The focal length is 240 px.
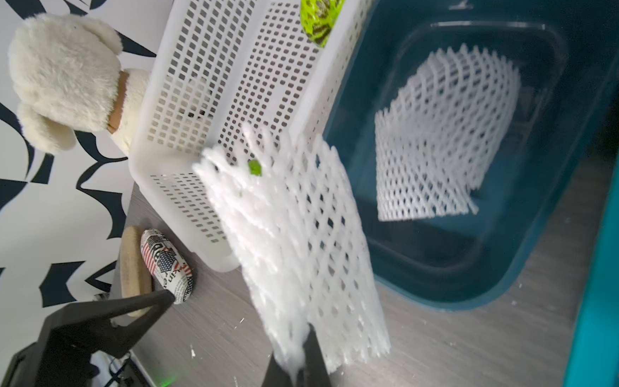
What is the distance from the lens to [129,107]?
320mm

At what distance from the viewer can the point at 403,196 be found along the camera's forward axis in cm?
22.2

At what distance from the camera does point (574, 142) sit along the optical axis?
0.146m

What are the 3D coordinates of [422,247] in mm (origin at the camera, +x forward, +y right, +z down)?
(231, 107, 48)

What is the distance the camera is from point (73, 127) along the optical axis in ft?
1.005

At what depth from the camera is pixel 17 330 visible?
0.479 metres

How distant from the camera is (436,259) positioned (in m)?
0.224

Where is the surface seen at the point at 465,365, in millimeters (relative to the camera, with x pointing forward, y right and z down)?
(209, 135, 140)

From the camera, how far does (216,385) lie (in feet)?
1.153

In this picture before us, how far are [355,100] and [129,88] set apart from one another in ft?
1.013

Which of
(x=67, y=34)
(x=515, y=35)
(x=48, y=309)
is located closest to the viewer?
(x=515, y=35)

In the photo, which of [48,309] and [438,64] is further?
[48,309]

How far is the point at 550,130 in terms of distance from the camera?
19.3cm

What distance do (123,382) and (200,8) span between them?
25.36 inches

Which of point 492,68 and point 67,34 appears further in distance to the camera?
point 67,34

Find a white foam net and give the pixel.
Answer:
(298, 249)

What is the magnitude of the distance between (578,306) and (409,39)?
25.0 cm

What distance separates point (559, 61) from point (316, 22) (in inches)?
8.04
